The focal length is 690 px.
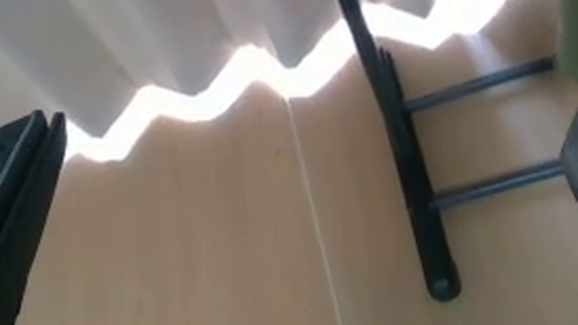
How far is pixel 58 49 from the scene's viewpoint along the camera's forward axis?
3.315 ft

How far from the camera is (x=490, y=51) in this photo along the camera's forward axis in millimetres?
997

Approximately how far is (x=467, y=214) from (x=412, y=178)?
83mm

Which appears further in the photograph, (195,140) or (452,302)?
(195,140)

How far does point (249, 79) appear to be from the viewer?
3.625ft

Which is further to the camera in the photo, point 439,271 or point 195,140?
point 195,140

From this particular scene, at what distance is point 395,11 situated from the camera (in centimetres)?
104.4

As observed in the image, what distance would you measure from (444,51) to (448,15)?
61mm

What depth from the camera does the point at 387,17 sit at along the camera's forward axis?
1045 millimetres

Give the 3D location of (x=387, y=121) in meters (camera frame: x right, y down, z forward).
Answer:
(0.130, -0.056, 0.937)

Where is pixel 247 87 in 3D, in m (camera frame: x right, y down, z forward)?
(-0.069, -0.121, 1.109)

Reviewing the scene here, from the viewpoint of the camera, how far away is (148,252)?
1.030m

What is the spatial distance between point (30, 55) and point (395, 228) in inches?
23.09

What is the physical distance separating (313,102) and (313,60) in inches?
2.92

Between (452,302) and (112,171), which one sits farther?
(112,171)

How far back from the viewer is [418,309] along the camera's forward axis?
85.0 cm

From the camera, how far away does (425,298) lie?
855 mm

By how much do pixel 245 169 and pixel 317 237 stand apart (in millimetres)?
167

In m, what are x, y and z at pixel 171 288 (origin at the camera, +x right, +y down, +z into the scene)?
(-0.171, 0.181, 0.987)

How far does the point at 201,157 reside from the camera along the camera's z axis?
3.543ft

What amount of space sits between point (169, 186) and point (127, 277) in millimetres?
153
